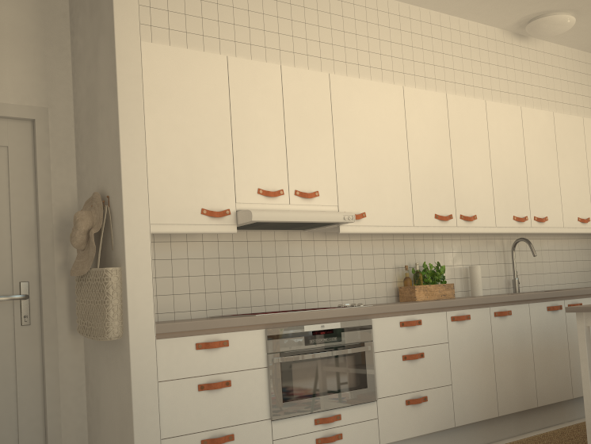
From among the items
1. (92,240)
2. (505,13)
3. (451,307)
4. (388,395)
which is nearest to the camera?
(92,240)

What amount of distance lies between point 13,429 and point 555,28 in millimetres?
4310

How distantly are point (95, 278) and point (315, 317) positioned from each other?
3.68 feet

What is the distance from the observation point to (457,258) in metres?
5.13

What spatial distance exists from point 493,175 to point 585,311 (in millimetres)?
1657

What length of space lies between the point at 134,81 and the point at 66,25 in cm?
77

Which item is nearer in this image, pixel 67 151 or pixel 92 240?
pixel 92 240

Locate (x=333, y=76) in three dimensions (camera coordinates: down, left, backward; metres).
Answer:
(-0.87, -0.23, -4.24)

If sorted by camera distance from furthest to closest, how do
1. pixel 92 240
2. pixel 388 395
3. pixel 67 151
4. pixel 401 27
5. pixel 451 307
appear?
pixel 401 27
pixel 451 307
pixel 388 395
pixel 67 151
pixel 92 240

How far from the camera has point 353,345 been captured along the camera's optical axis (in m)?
3.77

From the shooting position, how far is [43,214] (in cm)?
351

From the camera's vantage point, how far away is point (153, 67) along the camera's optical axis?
11.7 ft

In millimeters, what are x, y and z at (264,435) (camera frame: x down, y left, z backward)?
(1043, 153, -3407)

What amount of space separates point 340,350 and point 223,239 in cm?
94

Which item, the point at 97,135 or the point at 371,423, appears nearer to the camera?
the point at 97,135

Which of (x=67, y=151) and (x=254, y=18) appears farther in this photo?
(x=254, y=18)

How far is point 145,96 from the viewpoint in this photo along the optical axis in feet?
11.6

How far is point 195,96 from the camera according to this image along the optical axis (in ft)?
12.1

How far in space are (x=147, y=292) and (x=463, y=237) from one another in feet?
9.27

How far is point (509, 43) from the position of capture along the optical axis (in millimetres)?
5255

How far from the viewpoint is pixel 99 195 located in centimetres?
327

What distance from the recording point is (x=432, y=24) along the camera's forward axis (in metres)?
4.79

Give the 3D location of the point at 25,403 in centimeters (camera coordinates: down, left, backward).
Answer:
(86, 128, -338)
